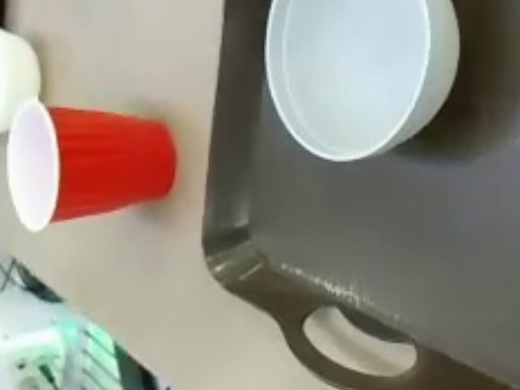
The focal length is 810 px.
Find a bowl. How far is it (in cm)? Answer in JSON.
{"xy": [361, 36], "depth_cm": 42.4}
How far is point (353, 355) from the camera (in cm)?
45.1
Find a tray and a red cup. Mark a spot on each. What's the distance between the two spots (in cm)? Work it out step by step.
Tray: at (460, 243), depth ≈ 39.8 cm
Red cup: at (77, 164), depth ≈ 56.8 cm
Difference in the image plane ≈ 22.6 cm
Depth difference = 56.8 - 39.8 = 17.0 cm
Total distance = √(difference in the image plane² + depth difference²) = √(22.6² + 17.0²) = 28.3 cm
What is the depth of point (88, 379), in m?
1.13
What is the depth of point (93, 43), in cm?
73.0
